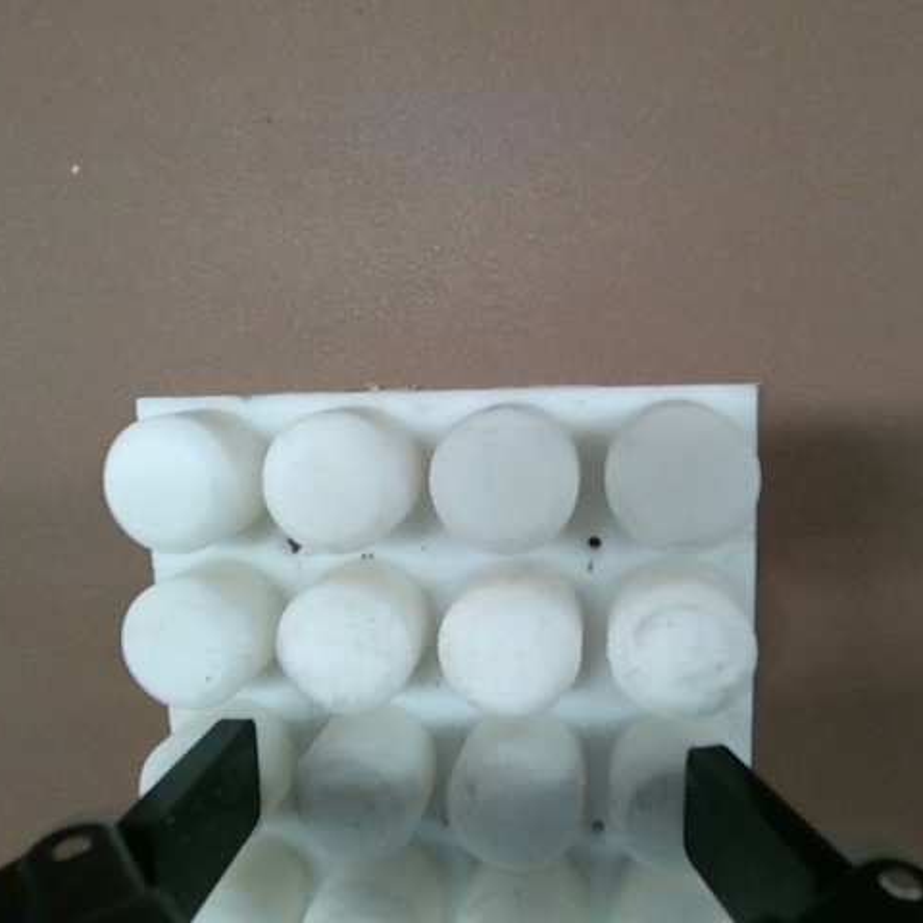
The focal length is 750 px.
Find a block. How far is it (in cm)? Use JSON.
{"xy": [472, 604], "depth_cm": 13.5}
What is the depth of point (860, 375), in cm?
15.1
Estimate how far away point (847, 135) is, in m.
0.146
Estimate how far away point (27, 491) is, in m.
0.175
